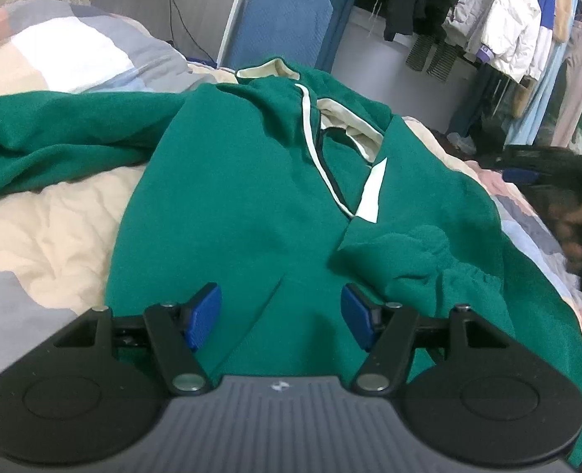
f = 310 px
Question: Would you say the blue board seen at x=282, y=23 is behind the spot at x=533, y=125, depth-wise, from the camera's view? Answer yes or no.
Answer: No

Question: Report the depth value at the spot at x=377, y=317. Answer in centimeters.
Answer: The depth is 10.8 cm.

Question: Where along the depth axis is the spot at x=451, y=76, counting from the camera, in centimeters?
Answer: 205.8 cm, roughly.

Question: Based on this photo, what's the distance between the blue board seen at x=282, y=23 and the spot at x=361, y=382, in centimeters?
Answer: Estimated: 134.1 cm.

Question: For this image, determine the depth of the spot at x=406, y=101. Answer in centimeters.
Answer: 223.6 cm, roughly.

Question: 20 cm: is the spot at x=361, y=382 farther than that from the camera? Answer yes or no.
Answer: No

